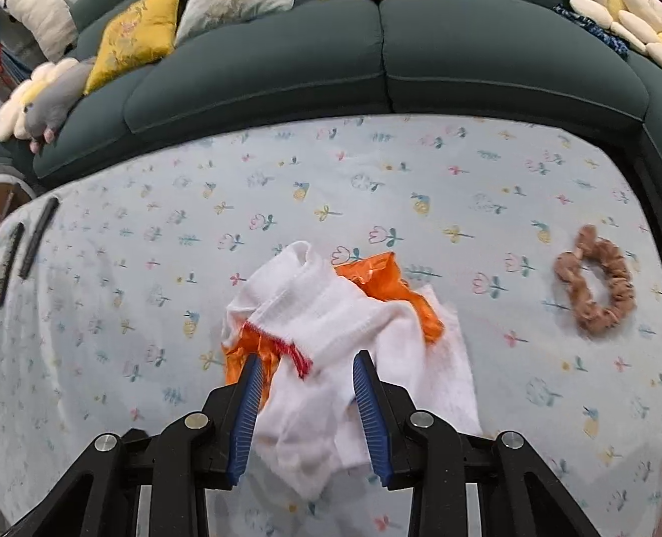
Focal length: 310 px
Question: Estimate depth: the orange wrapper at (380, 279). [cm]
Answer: 17.8 cm

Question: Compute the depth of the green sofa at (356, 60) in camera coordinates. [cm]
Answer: 52.7 cm

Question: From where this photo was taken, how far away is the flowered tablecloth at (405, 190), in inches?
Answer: 9.1 in

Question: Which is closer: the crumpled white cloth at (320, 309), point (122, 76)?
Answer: the crumpled white cloth at (320, 309)

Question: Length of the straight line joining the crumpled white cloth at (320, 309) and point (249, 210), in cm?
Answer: 13.8 cm

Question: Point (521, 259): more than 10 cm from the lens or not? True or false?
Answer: true

